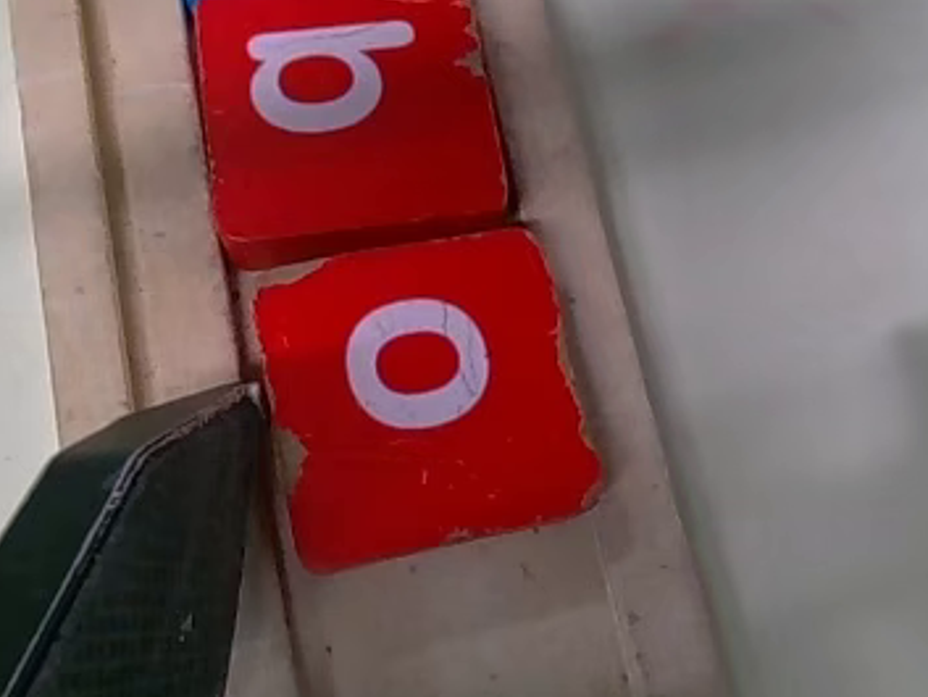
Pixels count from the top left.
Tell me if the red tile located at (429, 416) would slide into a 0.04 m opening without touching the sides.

Yep

